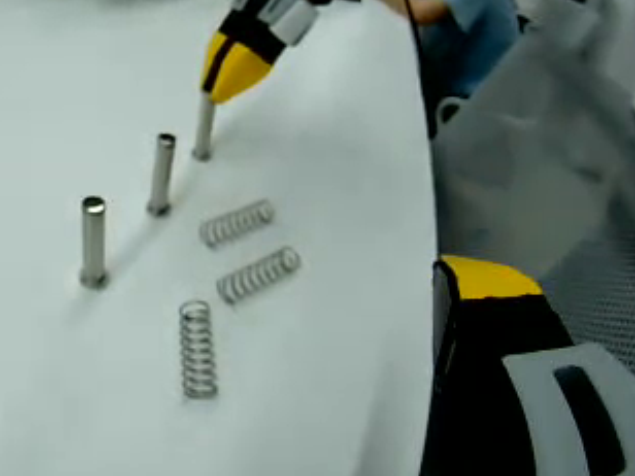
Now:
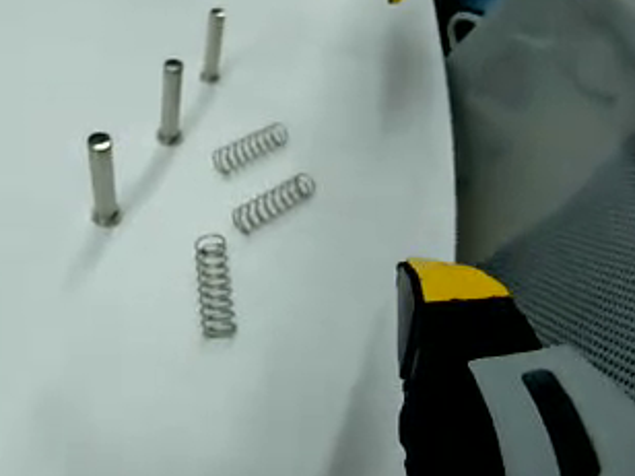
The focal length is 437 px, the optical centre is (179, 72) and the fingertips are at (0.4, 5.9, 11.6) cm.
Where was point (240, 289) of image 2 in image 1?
[222, 354]
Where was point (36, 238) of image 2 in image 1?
[24, 291]
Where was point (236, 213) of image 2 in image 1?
[220, 283]
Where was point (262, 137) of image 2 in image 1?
[249, 212]
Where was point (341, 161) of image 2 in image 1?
[325, 239]
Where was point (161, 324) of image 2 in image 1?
[144, 384]
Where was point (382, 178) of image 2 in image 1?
[365, 256]
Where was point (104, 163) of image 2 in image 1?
[95, 226]
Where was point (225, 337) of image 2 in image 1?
[206, 398]
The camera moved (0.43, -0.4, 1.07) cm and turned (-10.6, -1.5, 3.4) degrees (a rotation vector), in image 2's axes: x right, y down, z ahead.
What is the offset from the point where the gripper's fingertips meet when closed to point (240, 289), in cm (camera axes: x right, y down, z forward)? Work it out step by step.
In image 1: (222, 354)
Lens distortion: too large to triangulate
Estimated depth: about 19.6 cm
Right of the camera: about 3.0 cm
Down from the camera: about 10.7 cm
From the fingertips = (right, down, depth) - fingertips = (3.0, 10.7, 19.6) - (0.4, 5.9, 11.6) = (2.6, 4.8, 8.0) cm
Between the fingers? no
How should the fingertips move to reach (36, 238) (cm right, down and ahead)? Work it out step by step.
In image 1: (24, 291)
Lens distortion: too large to triangulate
Estimated depth: about 21.3 cm
Right of the camera: about -7.7 cm
Down from the camera: about 8.8 cm
From the fingertips = (right, down, depth) - fingertips = (-7.7, 8.8, 21.3) - (0.4, 5.9, 11.6) = (-8.1, 2.9, 9.7) cm
Between the fingers? no
